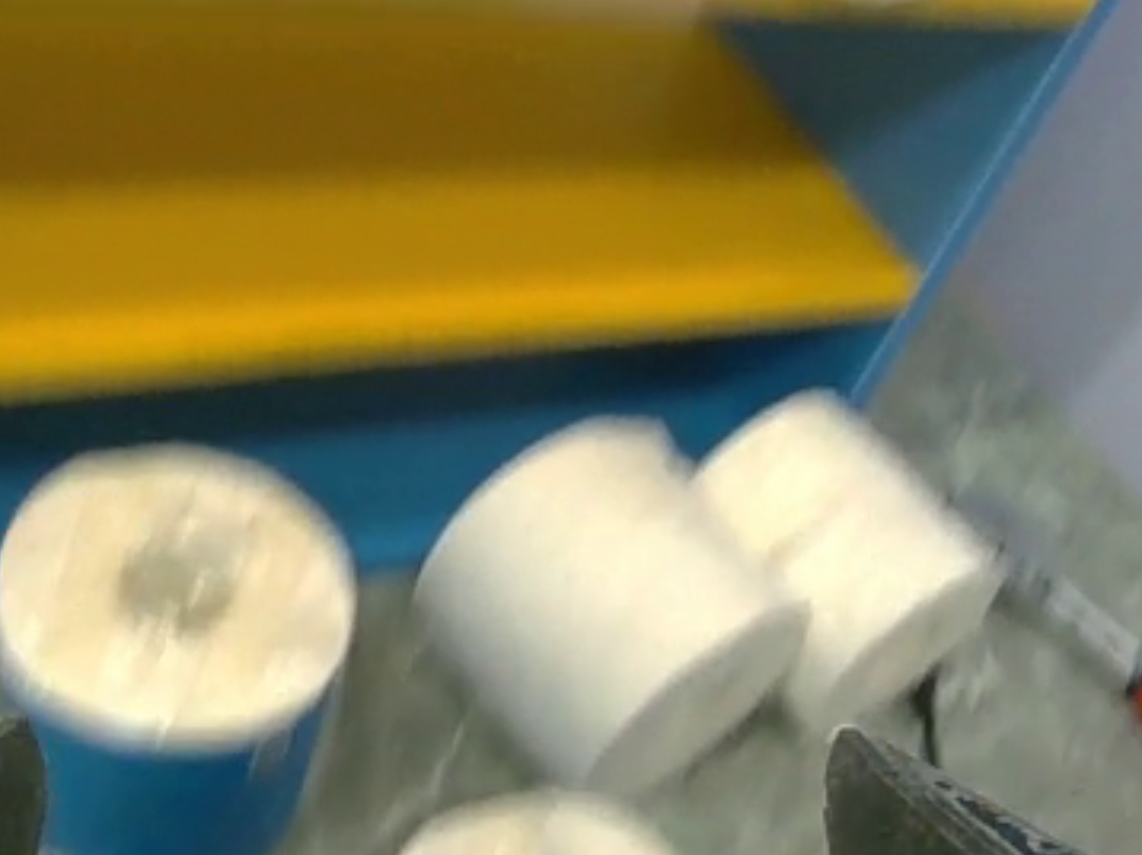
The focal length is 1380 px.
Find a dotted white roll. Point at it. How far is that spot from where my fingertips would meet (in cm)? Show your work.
Where the fingertips would meet: at (427, 758), depth ≈ 14.9 cm
Dotted white roll: at (614, 626), depth ≈ 47.1 cm
Ahead = object depth - fingertip depth = 47.1 - 14.9 = 32.2 cm
Right of the fingertips ≈ 5.0 cm
Down from the fingertips ≈ -0.7 cm
Distance = sqrt(ahead^2 + right^2 + down^2) = sqrt(32.2^2 + 5.0^2 + (-0.7)^2) = 32.6 cm
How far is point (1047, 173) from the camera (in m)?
0.79
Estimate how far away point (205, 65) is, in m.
0.53
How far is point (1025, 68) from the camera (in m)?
0.51
